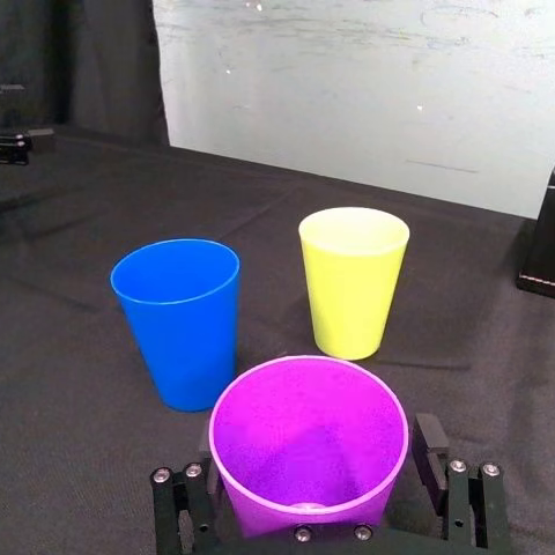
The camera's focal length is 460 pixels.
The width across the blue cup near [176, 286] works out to 5.4 centimeters.
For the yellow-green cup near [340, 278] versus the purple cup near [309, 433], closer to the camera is the purple cup.
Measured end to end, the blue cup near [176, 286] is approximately 9.3 centimeters.
